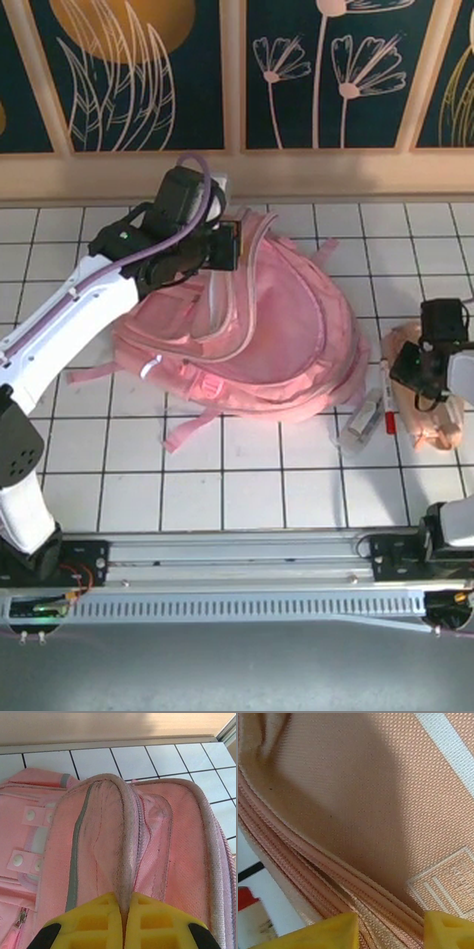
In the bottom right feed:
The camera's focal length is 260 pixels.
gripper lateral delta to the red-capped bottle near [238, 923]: 5.0 centimeters left.
